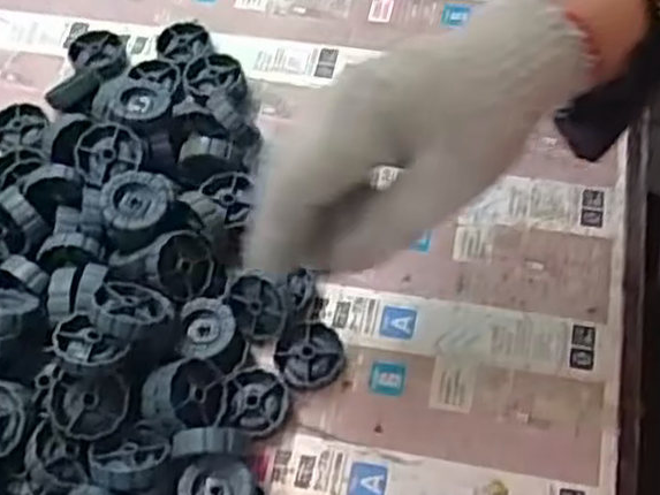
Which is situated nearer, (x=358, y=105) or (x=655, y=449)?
(x=358, y=105)

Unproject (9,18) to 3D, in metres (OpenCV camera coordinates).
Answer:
(-0.237, -0.169, 0.648)

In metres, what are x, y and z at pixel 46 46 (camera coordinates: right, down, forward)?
(-0.206, -0.146, 0.635)

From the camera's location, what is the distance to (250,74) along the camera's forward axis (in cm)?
60.4

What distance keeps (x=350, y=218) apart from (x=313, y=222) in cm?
1.7

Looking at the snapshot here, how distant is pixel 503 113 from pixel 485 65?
2.5cm

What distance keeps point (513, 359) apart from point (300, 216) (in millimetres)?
167

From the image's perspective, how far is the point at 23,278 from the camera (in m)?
0.483

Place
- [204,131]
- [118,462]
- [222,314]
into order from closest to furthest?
1. [118,462]
2. [222,314]
3. [204,131]

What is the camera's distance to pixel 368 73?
0.378 metres

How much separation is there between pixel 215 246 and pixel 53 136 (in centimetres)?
12.9

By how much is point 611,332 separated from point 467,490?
12.6cm

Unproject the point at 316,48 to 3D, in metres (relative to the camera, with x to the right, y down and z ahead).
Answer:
(-0.010, -0.140, 0.609)

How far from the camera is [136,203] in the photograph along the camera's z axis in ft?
1.651

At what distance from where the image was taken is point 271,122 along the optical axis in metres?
0.582

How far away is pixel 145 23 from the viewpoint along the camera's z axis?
63.5 centimetres

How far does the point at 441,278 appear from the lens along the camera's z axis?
1.697 ft

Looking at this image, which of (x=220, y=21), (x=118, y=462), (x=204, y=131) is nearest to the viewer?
(x=118, y=462)

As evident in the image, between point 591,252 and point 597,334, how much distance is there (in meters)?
0.054

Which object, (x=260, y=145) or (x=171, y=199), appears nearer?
(x=171, y=199)

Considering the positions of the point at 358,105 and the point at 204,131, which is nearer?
the point at 358,105

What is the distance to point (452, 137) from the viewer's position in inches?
14.14

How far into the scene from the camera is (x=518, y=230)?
528 mm
